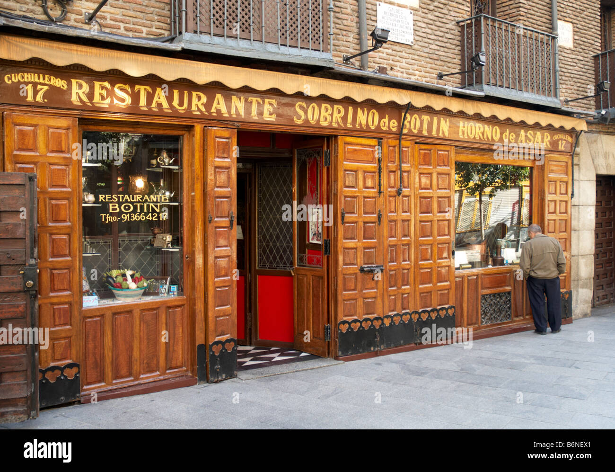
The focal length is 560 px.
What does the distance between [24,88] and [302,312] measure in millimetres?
4782

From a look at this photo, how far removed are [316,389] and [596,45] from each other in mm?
10484

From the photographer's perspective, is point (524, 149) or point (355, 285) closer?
point (355, 285)

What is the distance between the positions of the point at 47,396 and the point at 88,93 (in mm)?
3164

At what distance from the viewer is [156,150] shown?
21.7 ft

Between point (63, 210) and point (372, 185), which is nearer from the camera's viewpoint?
point (63, 210)

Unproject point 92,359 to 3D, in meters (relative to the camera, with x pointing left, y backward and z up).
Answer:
(2.35, -6.05, -1.34)

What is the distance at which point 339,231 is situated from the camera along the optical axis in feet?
25.8

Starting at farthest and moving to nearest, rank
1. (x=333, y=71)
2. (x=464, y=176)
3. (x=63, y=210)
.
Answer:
(x=464, y=176) → (x=333, y=71) → (x=63, y=210)

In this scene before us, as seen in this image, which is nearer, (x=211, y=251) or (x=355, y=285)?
(x=211, y=251)

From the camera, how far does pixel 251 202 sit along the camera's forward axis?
900 cm

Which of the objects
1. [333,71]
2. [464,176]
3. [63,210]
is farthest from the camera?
[464,176]

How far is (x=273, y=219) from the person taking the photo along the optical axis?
8828 millimetres

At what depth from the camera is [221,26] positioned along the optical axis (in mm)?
6926

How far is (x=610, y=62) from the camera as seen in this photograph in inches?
481

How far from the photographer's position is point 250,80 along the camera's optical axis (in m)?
6.60

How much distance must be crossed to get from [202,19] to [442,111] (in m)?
4.06

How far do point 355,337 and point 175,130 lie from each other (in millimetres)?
3804

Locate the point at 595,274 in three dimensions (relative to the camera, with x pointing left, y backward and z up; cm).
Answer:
(-663, -1278, -89)

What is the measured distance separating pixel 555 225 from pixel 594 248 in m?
1.99

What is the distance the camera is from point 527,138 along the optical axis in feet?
33.6

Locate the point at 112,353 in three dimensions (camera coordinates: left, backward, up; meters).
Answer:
(2.17, -6.20, -1.31)

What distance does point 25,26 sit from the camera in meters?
5.27
